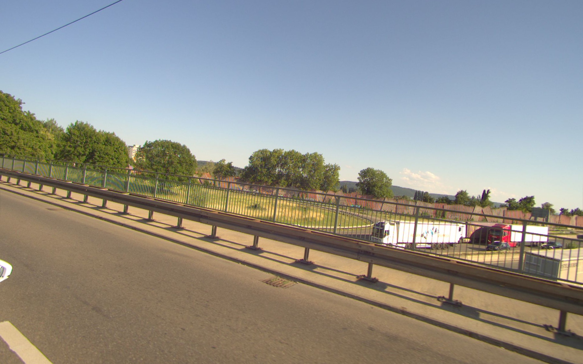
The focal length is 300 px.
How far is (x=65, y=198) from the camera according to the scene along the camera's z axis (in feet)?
37.8

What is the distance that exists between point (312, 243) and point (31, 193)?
1279 centimetres

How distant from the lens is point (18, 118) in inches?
1756

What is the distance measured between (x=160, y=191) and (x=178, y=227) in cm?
657

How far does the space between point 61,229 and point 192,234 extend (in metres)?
2.88

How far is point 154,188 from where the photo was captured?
14410 millimetres

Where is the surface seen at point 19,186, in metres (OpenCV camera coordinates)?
(-12.91, -0.16, 14.13)

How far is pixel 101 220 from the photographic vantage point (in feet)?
27.9

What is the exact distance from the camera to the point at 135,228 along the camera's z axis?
25.5ft

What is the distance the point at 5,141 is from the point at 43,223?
150ft

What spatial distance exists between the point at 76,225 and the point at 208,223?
11.6 feet

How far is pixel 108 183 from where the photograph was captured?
1650cm

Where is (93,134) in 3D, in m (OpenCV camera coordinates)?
(-48.18, -12.85, 72.43)

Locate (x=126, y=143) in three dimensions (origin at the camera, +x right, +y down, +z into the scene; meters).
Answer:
(-44.31, -12.09, 79.73)

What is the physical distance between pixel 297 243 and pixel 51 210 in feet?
27.5

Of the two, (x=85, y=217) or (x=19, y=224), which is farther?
(x=85, y=217)

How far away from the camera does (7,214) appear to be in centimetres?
778

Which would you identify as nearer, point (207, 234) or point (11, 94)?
point (207, 234)

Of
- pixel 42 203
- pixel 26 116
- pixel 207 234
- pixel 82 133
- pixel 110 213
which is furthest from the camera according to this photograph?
pixel 82 133

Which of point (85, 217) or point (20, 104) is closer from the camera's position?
point (85, 217)

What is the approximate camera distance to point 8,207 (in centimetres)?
874

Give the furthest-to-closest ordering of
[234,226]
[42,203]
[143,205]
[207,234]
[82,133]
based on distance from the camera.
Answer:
[82,133]
[42,203]
[143,205]
[207,234]
[234,226]

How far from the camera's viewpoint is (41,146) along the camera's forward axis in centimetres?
4527
